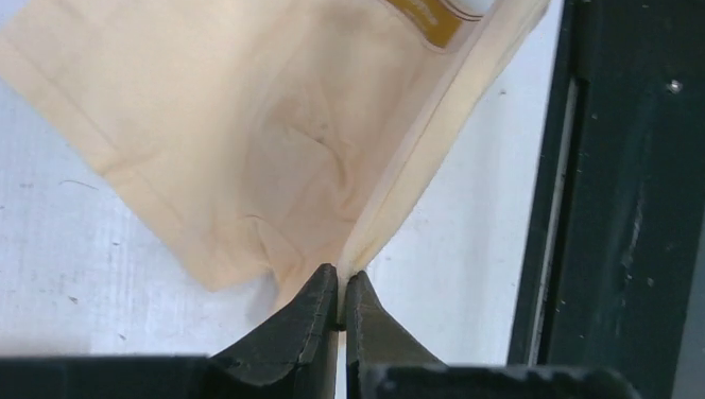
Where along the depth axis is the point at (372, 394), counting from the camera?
3.2 centimeters or so.
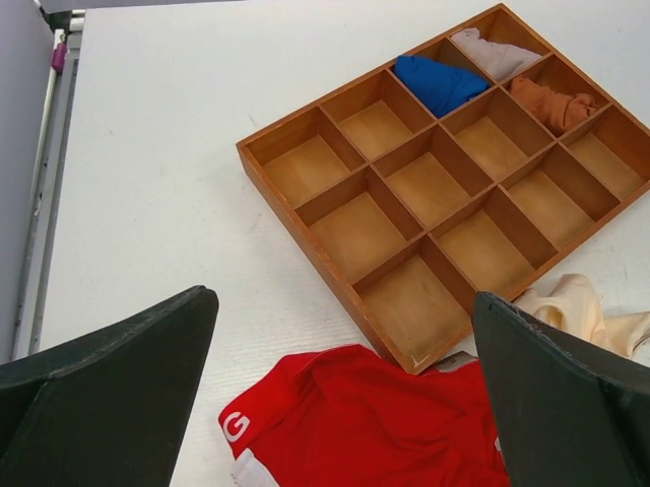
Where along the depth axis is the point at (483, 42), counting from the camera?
47.1 centimeters or so.
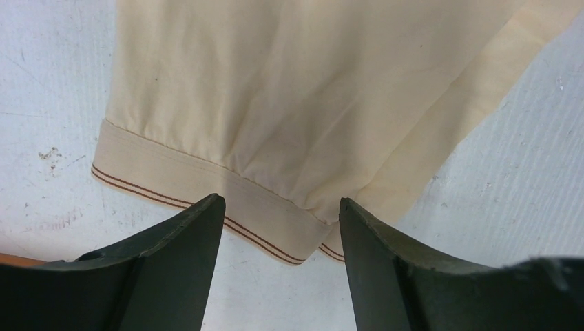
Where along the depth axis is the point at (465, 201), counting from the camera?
16.5 centimeters or so.
